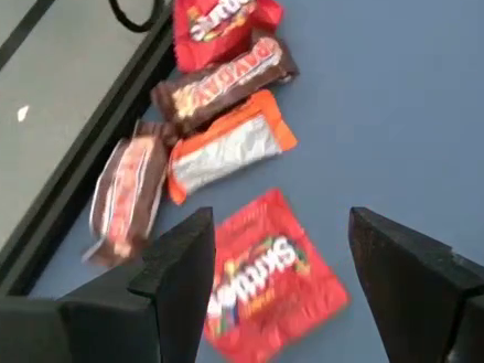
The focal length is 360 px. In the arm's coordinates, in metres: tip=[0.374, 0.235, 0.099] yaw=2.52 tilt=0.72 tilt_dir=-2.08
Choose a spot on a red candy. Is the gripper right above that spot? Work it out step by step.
Red candy: pixel (278, 292)
Where the gripper would land: (286, 262)
Gap right in the image ~ -0.005 m
Gap up in the image ~ -0.016 m
Image right, in the arm's axes = (cos(yaw), sin(yaw)) = (cos(2.52), sin(2.52)) = (-0.813, 0.582)
Image up, in the arm's axes = (-sin(yaw), cos(yaw)) = (-0.582, -0.813)
Move = gap right * image right + gap up * image up = -0.005 * (-0.813, 0.582) + (-0.016) * (-0.582, -0.813) = (0.013, 0.010) m
New position = tip + move = (0.374, 0.235) + (0.013, 0.010) = (0.387, 0.245) m
Length of the move = sqrt(0.013**2 + 0.010**2) = 0.016 m
Lined up (within 0.02 m)? 0.016 < 0.02, so yes
